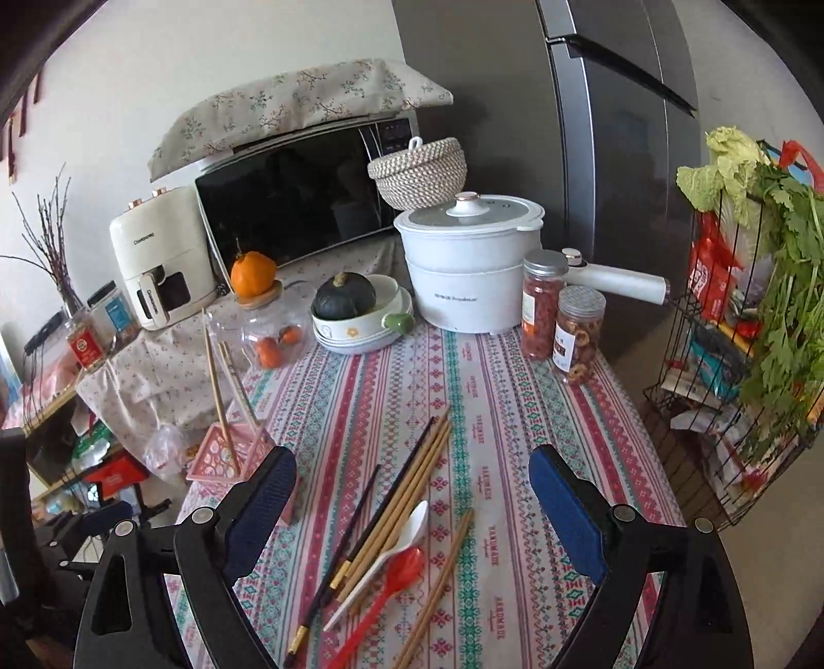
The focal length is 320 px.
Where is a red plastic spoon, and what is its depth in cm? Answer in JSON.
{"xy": [405, 567], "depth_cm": 23.4}
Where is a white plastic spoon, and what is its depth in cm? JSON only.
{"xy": [413, 528], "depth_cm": 27.0}
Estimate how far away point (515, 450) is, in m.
0.325
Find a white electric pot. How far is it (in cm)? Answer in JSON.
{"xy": [464, 247], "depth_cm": 38.4}
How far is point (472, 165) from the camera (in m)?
0.674
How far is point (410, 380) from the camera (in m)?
0.438
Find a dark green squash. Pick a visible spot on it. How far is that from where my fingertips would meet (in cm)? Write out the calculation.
Where the fingertips would meet: at (416, 449), depth ≈ 12.9 cm
Dark green squash: at (347, 296), depth ≈ 46.4 cm
Ahead = object depth - fingertip depth = 46.4 - 12.9 = 33.5 cm
Right of the fingertips ≈ -10.1 cm
Down from the fingertips ≈ -13.6 cm
Total distance = sqrt(ahead^2 + right^2 + down^2) = sqrt(33.5^2 + (-10.1)^2 + (-13.6)^2) = 37.5 cm
